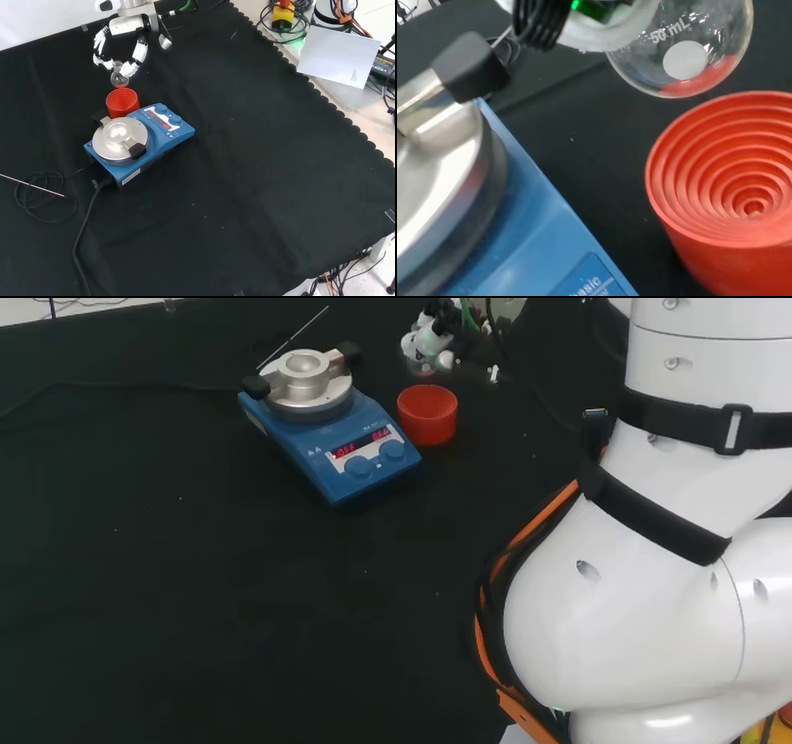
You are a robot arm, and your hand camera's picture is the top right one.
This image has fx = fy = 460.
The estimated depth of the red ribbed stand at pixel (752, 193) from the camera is 24.9 cm.
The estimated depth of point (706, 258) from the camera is 20.6 cm.
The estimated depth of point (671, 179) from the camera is 23.7 cm.
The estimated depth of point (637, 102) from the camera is 35.7 cm.
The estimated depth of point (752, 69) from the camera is 33.6 cm.
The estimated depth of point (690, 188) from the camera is 23.9 cm.
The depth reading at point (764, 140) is 24.1 cm.
